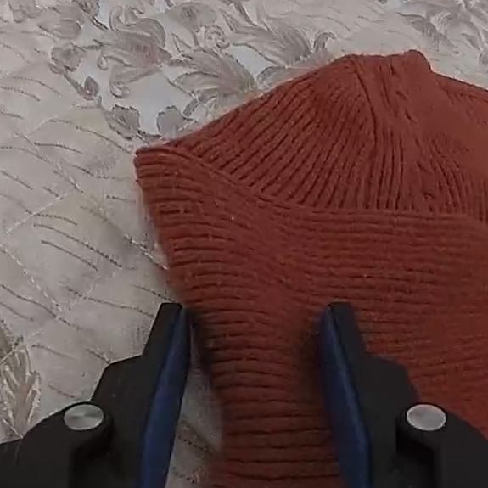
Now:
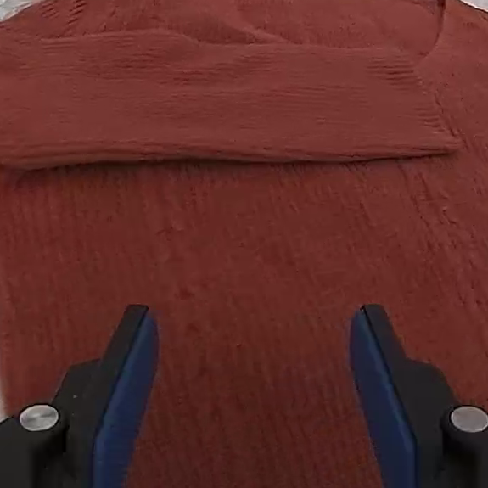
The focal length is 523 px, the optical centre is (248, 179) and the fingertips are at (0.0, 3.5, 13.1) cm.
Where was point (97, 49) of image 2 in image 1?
[387, 244]
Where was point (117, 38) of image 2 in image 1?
[411, 226]
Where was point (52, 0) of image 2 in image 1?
[266, 104]
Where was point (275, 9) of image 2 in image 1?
out of view
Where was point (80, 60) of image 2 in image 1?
[372, 264]
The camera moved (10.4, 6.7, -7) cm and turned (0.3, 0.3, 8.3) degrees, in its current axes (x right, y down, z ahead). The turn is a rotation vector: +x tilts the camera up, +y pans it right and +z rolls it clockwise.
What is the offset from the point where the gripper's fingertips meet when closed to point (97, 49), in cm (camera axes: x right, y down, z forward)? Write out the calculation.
In image 1: (387, 244)
Lens distortion: large, but it mostly cancels out here
With the camera's turn undone = (387, 244) rotated by (-0.3, -0.3, -8.3) degrees = (392, 226)
Shift in x = 392 - 97 = 295 px
Pixels from centre = 392 - 248 = 144 px
Depth = (focal length * move right - pixels from centre * move ahead) / shift = (523 * 10.4 - 144 * (-7)) / 295 = (5439.2 - (-1008)) / 295 = 6447.2 / 295 = 21.9 cm
Right of the camera ~ -6.7 cm
Down from the camera ~ -5.7 cm
From the fingertips = (right, down, depth) - fingertips = (-6.7, -5.7, 21.9) - (0.0, 3.5, 13.1) = (-6.7, -9.2, 8.8) cm
Between the fingers? no
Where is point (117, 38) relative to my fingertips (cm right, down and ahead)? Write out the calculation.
In image 1: (411, 226)
Lens distortion: small
With the camera's turn undone = (411, 226) rotated by (-0.3, -0.3, -8.3) degrees = (413, 205)
Shift in x = 413 - 117 = 296 px
Pixels from centre = 413 - 248 = 165 px
Depth = (focal length * move right - pixels from centre * move ahead) / shift = (523 * 10.4 - 165 * (-7)) / 296 = (5439.2 - (-1155)) / 296 = 6594.2 / 296 = 22.3 cm
Right of the camera ~ -5.9 cm
Down from the camera ~ -6.3 cm
From the fingertips = (right, down, depth) - fingertips = (-5.9, -6.3, 22.3) - (0.0, 3.5, 13.1) = (-5.9, -9.8, 9.2) cm
Between the fingers? no
